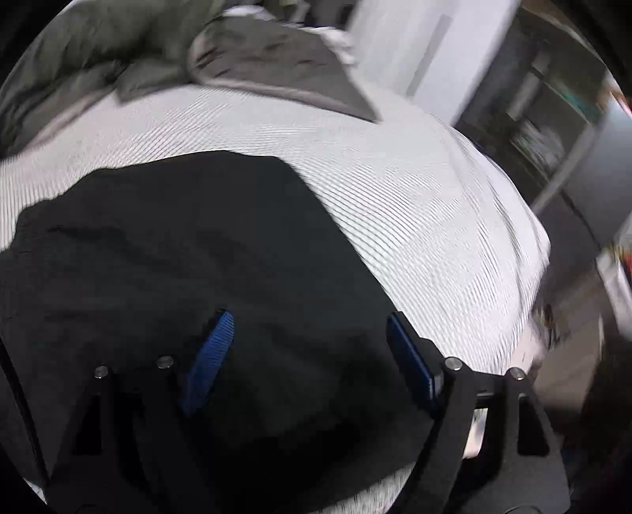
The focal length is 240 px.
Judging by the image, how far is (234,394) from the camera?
97mm

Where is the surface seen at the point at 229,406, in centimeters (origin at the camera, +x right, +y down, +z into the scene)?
(-3.8, 7.2, 9.3)

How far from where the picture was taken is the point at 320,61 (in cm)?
63.2

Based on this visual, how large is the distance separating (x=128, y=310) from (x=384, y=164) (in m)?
0.354

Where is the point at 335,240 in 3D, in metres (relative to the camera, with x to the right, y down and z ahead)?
(0.018, -0.009, 0.176)

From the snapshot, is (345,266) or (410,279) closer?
(345,266)

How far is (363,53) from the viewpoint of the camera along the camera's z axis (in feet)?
4.644

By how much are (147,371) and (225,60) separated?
0.631 meters

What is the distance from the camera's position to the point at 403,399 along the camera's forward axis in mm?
112

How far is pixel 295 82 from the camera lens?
1.425ft

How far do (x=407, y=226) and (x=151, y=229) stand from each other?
24.2cm

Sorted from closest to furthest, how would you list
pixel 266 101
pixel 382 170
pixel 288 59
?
1. pixel 382 170
2. pixel 266 101
3. pixel 288 59

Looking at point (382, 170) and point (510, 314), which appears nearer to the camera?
point (510, 314)

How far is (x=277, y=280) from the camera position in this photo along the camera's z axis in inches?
5.64

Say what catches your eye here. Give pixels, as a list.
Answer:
- rumpled grey-green blanket [119, 48]

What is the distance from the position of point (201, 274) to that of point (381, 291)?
0.117 metres

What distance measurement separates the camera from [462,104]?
1509 mm

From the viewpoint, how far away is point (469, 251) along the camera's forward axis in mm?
258
